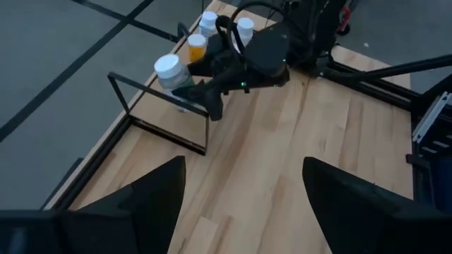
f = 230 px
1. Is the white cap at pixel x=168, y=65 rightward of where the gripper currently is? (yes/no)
no
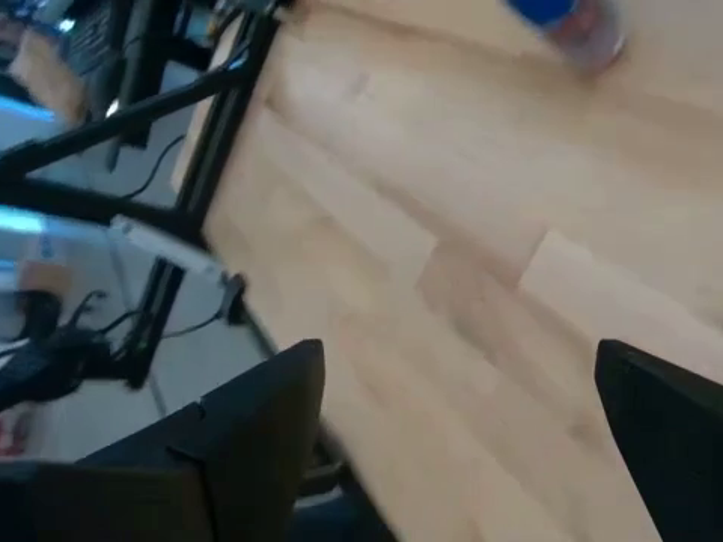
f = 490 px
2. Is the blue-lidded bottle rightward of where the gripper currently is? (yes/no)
yes
